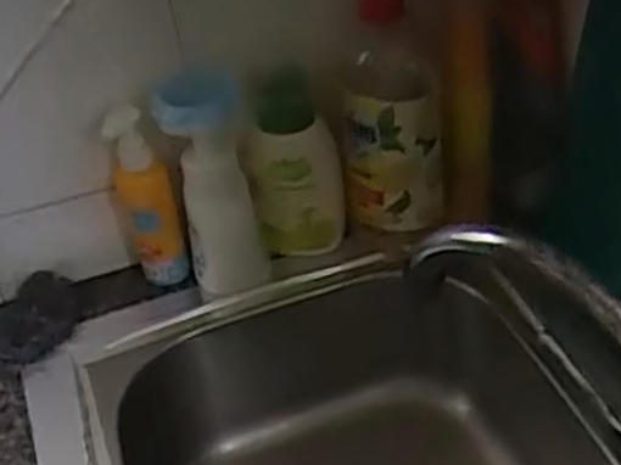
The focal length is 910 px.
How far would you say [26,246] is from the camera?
79.1cm

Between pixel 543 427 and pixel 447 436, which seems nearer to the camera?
pixel 447 436

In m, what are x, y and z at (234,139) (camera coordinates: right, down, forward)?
(-0.059, -0.073, 0.725)

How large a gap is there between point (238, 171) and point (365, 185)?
10.7cm

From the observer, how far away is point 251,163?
0.731m

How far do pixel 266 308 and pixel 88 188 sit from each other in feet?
0.576

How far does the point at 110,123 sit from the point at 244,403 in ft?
0.875

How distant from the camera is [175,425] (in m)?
0.778

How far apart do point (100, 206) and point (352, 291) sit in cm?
22.3

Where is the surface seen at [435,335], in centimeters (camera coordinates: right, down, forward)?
(11.4, 9.4, 81.7)

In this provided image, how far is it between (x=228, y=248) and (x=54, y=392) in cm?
18.0

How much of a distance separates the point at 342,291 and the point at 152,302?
164mm

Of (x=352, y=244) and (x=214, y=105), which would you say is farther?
(x=352, y=244)

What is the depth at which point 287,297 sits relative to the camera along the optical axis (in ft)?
2.600

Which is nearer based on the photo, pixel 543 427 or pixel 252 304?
pixel 252 304

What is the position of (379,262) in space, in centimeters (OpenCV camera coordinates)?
(6.1, 2.6, 79.3)

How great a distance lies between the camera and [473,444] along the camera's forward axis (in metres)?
0.781

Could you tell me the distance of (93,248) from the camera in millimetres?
804

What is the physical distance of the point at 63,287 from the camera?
806 mm

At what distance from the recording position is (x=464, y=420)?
0.790 metres

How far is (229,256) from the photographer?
771 mm
